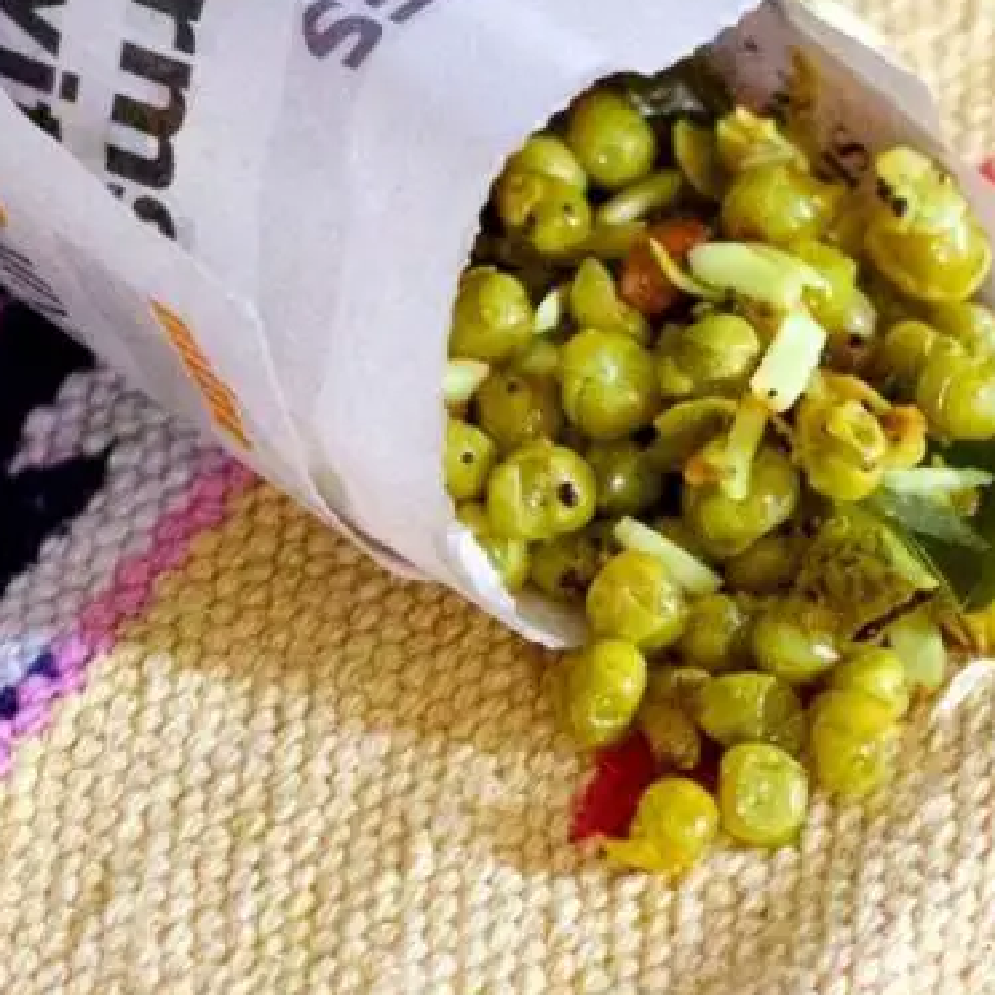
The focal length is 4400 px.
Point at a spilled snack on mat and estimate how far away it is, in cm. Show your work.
Pixel: (768, 448)
Endpoints: (603, 86), (889, 771)
Apparent size = √((889 − 603)² + (771 − 86)²) = 742 px
Physical size ≈ 7.5 cm
Depth = focal length × physical size ÷ apparent size = 4400 × 7.5 ÷ 742 = 44.5 cm
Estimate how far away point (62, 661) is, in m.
0.461
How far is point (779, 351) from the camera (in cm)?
43.9
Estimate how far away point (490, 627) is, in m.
0.461
